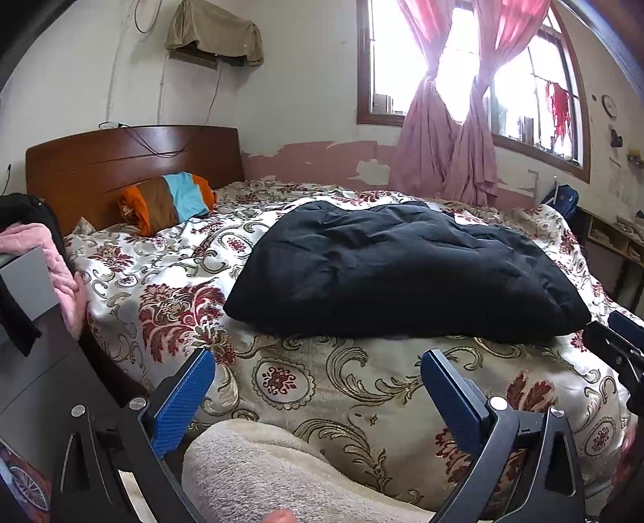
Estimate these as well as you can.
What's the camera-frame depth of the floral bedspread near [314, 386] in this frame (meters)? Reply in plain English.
Maybe 0.249 m.
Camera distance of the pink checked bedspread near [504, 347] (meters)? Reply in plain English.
There isn't a pink checked bedspread in this view.
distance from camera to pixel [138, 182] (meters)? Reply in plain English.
Roughly 0.891 m from the viewpoint.
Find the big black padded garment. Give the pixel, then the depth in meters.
[402, 274], 0.263 m
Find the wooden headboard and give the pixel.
[133, 160]
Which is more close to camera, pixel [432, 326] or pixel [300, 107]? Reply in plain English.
Pixel [432, 326].
